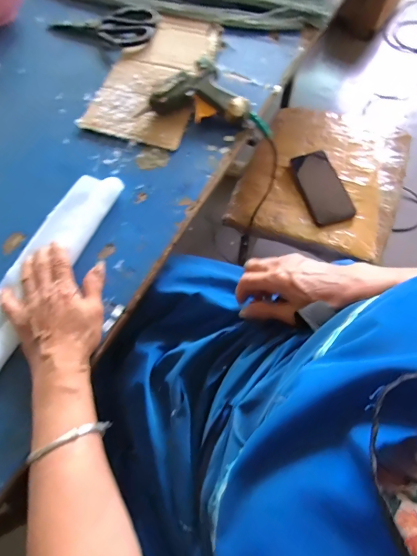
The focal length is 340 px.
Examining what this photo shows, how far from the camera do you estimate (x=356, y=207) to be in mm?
653

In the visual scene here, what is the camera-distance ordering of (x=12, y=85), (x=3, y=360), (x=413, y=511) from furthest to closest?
(x=12, y=85) → (x=3, y=360) → (x=413, y=511)

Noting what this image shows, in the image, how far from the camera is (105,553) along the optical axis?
23.1 centimetres

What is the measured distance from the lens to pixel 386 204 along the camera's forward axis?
661 millimetres

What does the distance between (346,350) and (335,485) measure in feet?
0.26

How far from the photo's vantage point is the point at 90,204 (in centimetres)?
42.3

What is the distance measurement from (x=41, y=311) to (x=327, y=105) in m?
1.49

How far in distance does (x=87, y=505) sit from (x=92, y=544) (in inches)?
0.94

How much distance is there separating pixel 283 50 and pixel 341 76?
1.17 meters

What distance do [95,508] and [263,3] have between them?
2.369 ft

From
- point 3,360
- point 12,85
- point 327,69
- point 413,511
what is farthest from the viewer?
point 327,69

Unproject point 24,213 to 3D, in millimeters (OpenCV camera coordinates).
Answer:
(-248, -87, 456)

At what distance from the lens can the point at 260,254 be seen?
948 mm

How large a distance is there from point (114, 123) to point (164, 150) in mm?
85

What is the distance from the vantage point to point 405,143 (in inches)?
28.38

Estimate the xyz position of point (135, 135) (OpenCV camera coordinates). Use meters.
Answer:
(-0.102, -0.199, 0.471)

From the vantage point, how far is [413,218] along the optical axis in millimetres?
1185

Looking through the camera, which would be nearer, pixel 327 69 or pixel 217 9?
pixel 217 9

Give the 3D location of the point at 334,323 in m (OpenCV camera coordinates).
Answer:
(0.102, 0.037, 0.274)

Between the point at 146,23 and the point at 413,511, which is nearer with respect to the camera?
the point at 413,511

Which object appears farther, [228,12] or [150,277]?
[228,12]

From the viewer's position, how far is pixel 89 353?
342 millimetres

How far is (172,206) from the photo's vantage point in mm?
434
